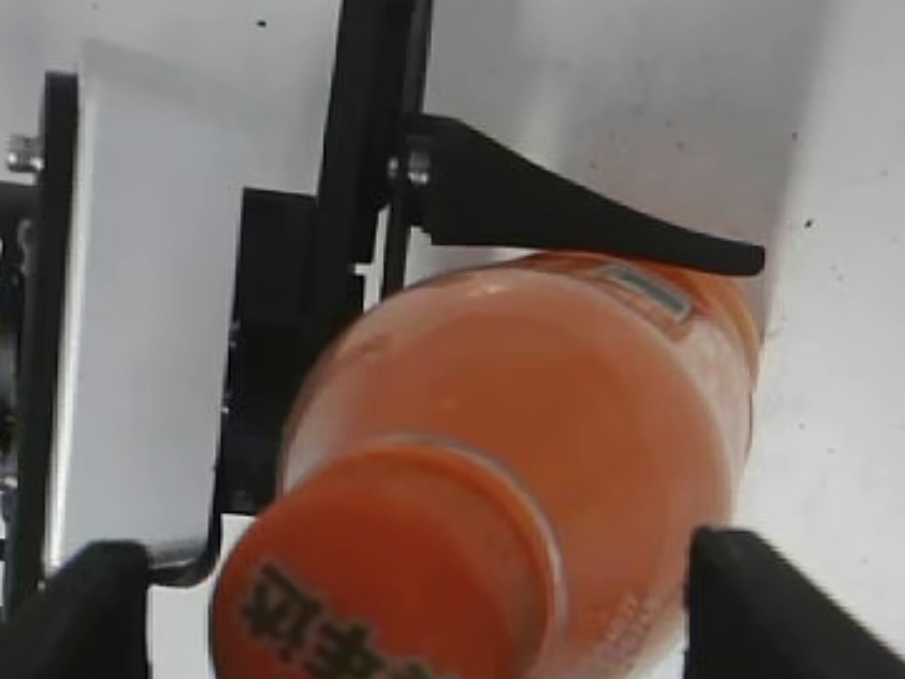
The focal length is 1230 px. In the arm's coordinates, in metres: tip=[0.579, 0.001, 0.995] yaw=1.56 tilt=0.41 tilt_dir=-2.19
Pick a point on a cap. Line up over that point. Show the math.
Cap: at (372, 657)
Going straight down, the gripper lands at: (419, 628)
Offset right in the image ≈ 0.000 m
Offset up in the image ≈ 0.003 m
Image right, in the arm's axes = (cos(yaw), sin(yaw)) = (cos(1.56), sin(1.56)) = (0.011, 1.000)
Image up, in the arm's axes = (-sin(yaw), cos(yaw)) = (-1.000, 0.011)
Move = offset right · image right + offset up · image up = 0.000 · (0.011, 1.000) + 0.003 · (-1.000, 0.011) = (-0.003, 0.000) m
New position = tip + move = (0.579, 0.001) + (-0.003, 0.000) = (0.576, 0.001) m
Length of the move = √((-0.003)² + 0.000²) = 0.003 m
Lined up already (within 0.02 m)? 0.003 < 0.02, so yes
